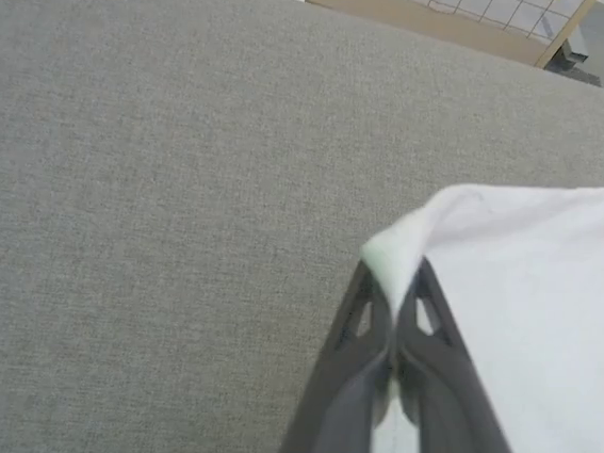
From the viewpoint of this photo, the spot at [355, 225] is 274 millimetres away.
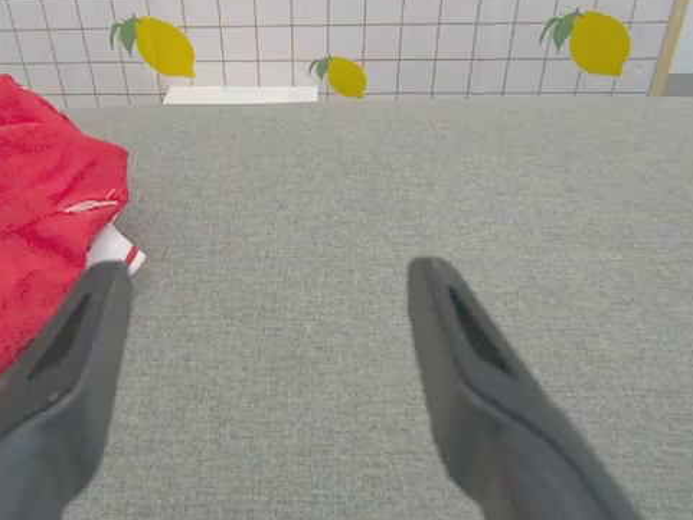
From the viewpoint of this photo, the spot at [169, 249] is 339 millimetres away.
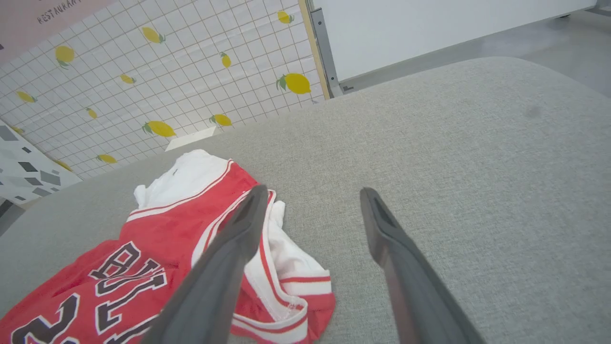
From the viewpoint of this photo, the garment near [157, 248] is 227 millimetres away.
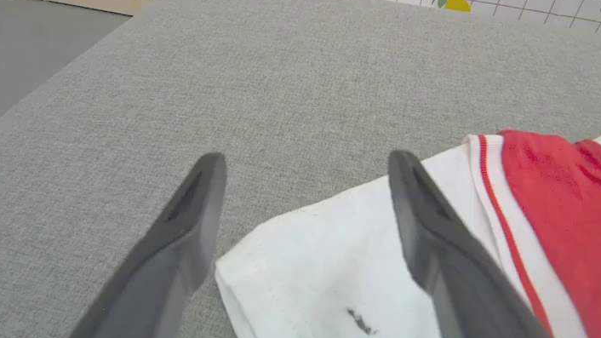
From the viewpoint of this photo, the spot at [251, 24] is 330 millimetres away.
